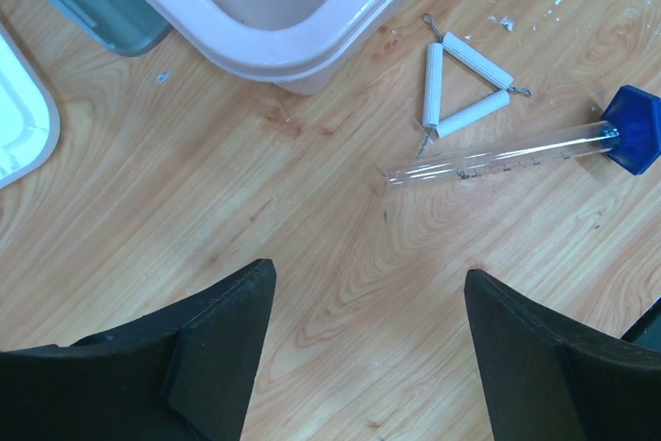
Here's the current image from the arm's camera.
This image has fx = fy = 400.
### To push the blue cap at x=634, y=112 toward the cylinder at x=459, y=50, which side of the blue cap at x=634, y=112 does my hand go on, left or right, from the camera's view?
Right

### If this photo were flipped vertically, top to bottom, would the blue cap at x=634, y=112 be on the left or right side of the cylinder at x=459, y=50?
Right

